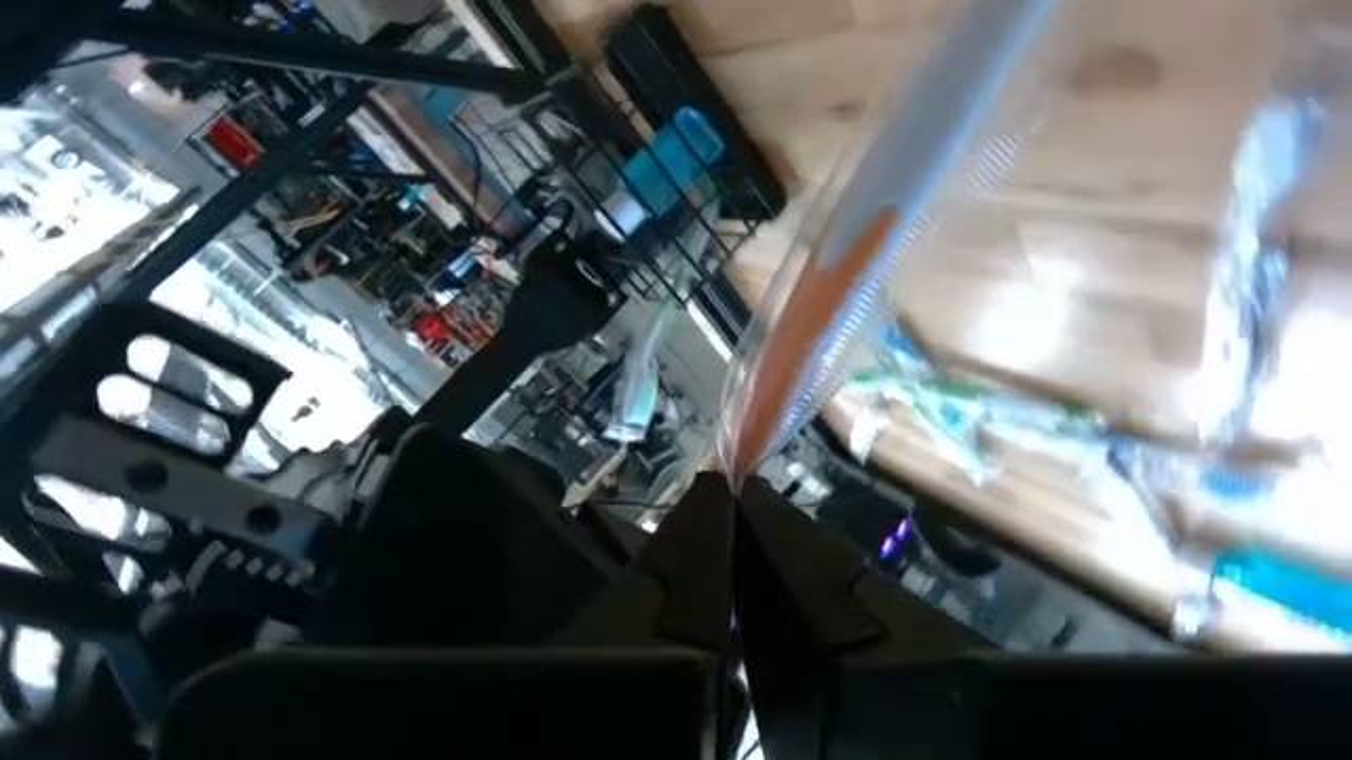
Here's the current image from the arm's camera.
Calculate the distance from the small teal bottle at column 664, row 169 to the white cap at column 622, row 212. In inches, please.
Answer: 1.4 in
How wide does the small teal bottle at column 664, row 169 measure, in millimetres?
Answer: 38 mm
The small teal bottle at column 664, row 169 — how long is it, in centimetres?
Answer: 9.1 cm
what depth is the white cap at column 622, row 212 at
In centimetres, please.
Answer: 42.5 cm
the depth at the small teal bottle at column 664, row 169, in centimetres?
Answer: 41.6 cm
